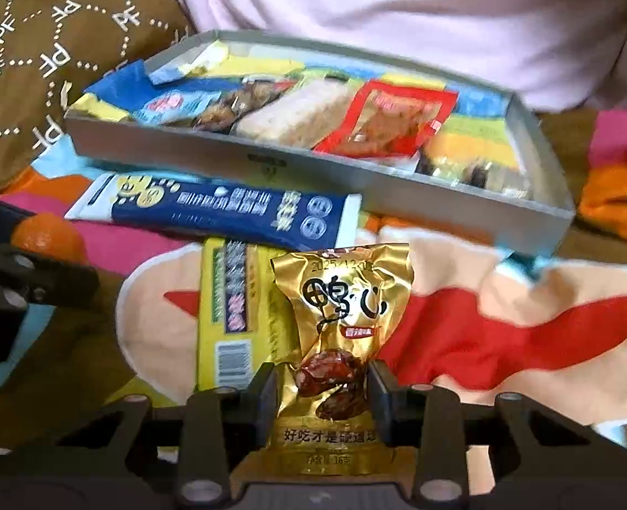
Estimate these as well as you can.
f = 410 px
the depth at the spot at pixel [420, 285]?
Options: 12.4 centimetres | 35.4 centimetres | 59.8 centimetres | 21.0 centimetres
21.0 centimetres
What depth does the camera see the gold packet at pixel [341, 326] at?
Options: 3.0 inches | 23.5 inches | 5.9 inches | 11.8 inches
5.9 inches
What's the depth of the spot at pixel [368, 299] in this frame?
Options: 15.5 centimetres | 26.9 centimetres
15.5 centimetres
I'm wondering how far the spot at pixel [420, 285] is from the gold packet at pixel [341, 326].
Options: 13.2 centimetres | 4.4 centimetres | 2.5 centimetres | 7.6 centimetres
7.6 centimetres
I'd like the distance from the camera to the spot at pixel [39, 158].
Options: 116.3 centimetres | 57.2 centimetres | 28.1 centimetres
28.1 centimetres
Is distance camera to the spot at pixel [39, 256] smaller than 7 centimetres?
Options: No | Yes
No
